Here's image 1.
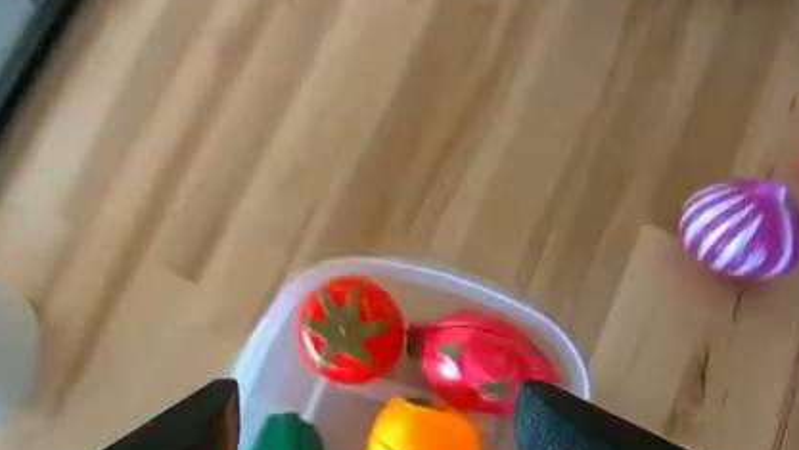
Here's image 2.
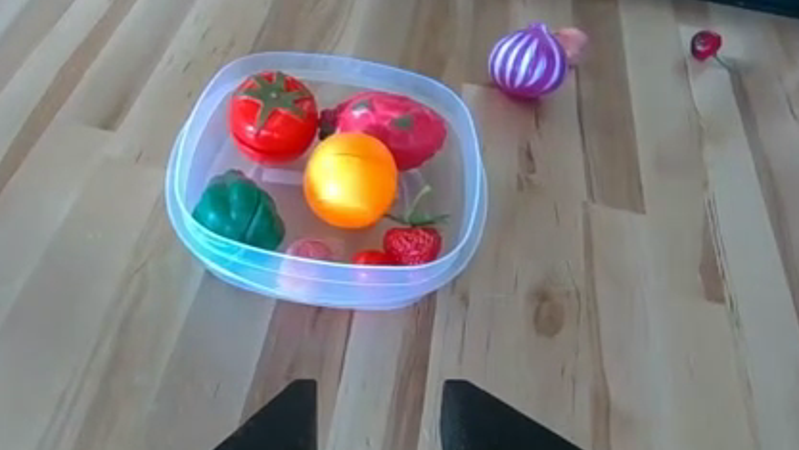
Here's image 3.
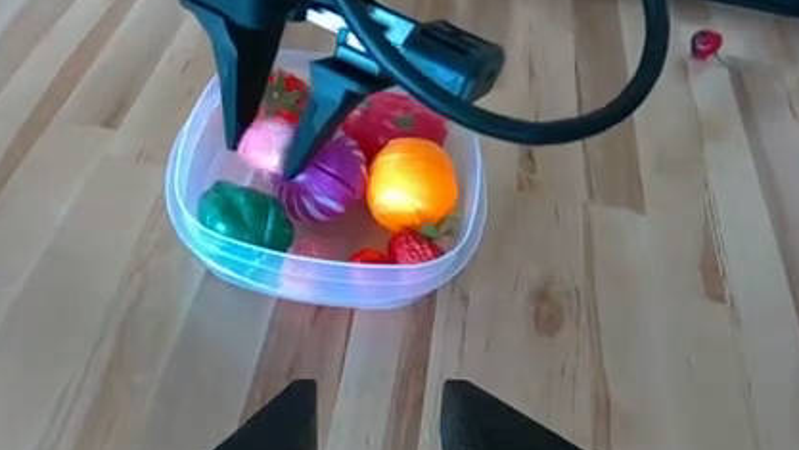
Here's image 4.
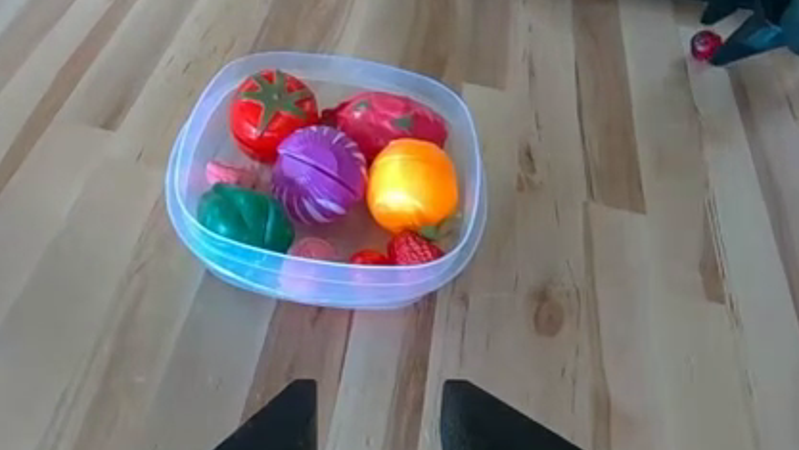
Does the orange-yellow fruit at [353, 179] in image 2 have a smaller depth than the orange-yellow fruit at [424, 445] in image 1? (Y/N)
N
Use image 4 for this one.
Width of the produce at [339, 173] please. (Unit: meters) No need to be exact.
0.05 m
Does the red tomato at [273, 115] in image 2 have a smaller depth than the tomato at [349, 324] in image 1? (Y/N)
N
